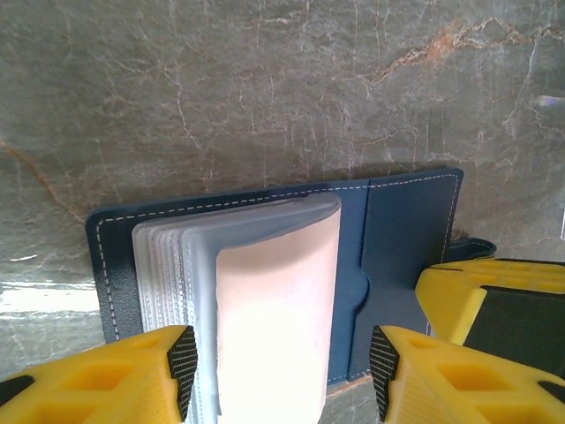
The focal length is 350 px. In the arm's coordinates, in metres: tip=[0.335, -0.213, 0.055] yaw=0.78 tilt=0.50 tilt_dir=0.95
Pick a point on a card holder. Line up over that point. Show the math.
Card holder: pixel (369, 200)
Spot straight below the gripper: (248, 295)
Gap right in the image: about 0.060 m
Gap up in the image: about 0.019 m
Image right, in the arm's axes = (cos(yaw), sin(yaw)) = (cos(0.78), sin(0.78)) = (0.711, 0.703)
Image up, in the arm's axes = (-sin(yaw), cos(yaw)) = (-0.703, 0.711)
Move = gap right * image right + gap up * image up = 0.060 * (0.711, 0.703) + 0.019 * (-0.703, 0.711) = (0.029, 0.056) m
Target = tip + move = (0.335, -0.213) + (0.029, 0.056) = (0.364, -0.157) m
Distance to move = sqrt(0.029^2 + 0.056^2) = 0.063 m
Lined up before moving (within 0.02 m)? 0.063 >= 0.02, so no
